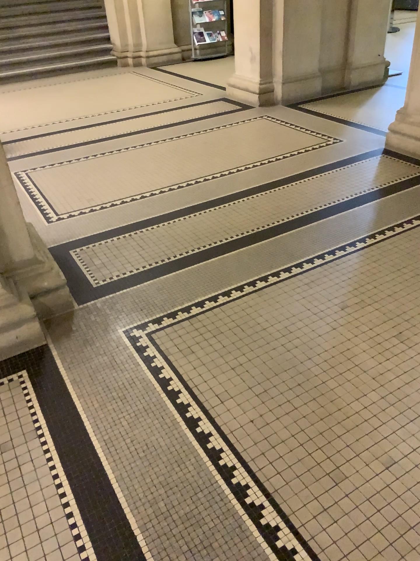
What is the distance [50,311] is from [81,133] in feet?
10.2

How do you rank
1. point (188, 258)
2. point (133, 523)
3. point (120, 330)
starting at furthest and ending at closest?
point (188, 258) → point (120, 330) → point (133, 523)

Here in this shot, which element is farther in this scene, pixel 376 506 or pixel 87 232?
pixel 87 232

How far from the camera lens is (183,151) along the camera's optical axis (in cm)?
436

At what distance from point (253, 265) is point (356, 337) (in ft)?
2.52

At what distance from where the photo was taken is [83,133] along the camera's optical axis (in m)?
4.88

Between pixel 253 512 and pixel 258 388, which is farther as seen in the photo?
pixel 258 388

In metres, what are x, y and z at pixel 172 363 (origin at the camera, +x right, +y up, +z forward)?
(-0.16, -0.38, 2.01)

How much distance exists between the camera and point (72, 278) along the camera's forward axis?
262 centimetres

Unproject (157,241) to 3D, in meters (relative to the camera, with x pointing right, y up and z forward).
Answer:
(-0.32, 0.21, 2.94)

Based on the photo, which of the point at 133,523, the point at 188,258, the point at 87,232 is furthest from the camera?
the point at 87,232

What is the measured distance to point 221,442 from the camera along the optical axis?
165 centimetres

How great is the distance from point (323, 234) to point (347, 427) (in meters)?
1.48

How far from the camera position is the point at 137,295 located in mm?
2449

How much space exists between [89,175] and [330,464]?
10.3 feet

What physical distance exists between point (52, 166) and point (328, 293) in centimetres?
292

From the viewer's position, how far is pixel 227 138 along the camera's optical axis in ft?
15.1

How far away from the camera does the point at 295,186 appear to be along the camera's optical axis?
3545 millimetres

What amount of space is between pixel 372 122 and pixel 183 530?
178 inches

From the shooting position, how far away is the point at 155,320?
89.2 inches

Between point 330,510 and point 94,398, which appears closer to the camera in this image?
point 330,510

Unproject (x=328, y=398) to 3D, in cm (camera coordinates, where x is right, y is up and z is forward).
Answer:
(46, -48, 179)

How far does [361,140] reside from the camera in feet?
14.2
